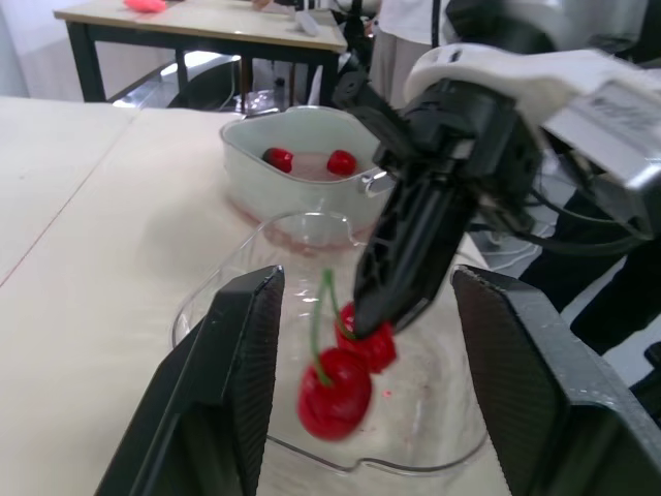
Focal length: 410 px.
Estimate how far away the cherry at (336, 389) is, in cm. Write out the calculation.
Real span: about 3.3 cm
Edges: (320, 438), (349, 351)
Apparent span = sqrt((349 - 320)^2 + (438 - 351)^2) = 92 px
Depth = focal length * real span / apparent span = 410 * 3.3 / 92 = 14.7 cm
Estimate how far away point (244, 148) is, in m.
0.41
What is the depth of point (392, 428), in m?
0.23
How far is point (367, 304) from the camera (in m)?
0.15
